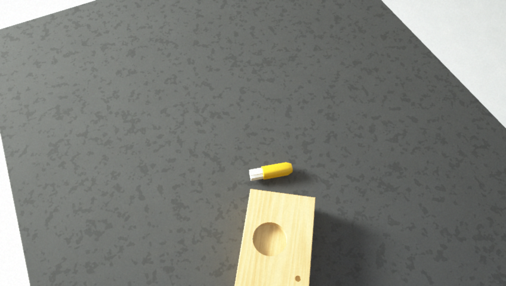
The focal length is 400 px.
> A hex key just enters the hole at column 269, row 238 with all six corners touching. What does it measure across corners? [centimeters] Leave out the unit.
3.6
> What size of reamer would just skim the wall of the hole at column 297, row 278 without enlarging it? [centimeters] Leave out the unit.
0.6
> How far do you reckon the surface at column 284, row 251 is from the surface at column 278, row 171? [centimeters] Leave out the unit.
10.2
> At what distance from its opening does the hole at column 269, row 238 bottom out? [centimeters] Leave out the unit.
0.8
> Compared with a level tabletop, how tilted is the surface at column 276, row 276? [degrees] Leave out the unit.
0
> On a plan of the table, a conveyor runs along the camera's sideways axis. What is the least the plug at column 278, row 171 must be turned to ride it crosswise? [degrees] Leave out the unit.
79
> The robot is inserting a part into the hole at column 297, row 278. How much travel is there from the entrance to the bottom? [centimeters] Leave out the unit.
0.3
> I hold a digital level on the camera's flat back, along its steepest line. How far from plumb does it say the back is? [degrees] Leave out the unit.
59
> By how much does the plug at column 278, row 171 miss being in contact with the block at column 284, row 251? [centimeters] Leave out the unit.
2.3
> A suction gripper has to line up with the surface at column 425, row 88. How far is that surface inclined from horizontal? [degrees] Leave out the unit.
0
